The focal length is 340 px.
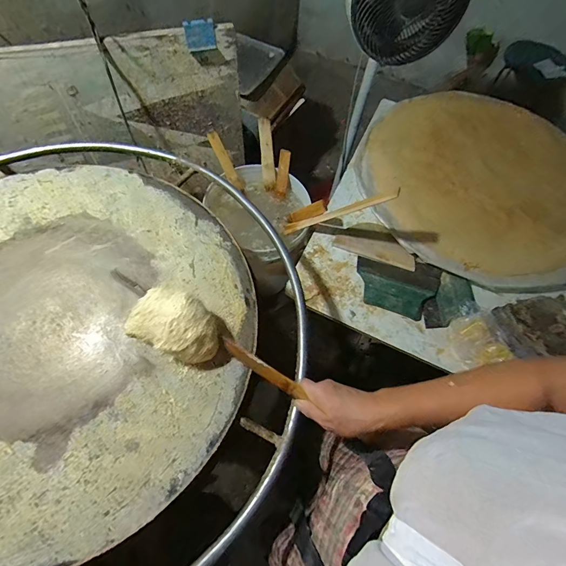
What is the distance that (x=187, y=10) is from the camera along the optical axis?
126.6 centimetres

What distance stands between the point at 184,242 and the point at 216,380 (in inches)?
10.07

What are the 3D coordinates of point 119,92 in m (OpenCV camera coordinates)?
(-0.389, -0.453, 0.799)

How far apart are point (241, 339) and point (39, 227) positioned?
417mm

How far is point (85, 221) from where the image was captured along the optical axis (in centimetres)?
61.2

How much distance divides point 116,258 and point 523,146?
109.4cm

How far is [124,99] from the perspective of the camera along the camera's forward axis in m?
0.82

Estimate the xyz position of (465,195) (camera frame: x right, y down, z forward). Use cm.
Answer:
(47.8, -22.8, 88.1)

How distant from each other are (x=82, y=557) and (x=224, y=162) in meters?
0.83

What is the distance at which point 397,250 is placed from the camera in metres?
0.85

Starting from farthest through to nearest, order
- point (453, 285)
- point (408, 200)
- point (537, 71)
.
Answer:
point (537, 71) → point (408, 200) → point (453, 285)

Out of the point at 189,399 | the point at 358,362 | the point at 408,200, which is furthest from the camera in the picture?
the point at 358,362

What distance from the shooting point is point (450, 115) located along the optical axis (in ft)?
3.30

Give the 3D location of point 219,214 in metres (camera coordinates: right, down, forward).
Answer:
(-0.175, -0.190, 0.929)

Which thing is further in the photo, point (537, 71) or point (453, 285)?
point (537, 71)

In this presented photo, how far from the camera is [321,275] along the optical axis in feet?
2.69

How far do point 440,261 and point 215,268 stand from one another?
0.56 meters

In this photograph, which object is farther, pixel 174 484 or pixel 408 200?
pixel 408 200

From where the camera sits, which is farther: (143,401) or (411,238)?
(411,238)

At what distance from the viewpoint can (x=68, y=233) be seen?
23.61 inches

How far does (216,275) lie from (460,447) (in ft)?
1.44

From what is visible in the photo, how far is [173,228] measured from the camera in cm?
62.3

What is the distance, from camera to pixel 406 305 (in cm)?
79.6
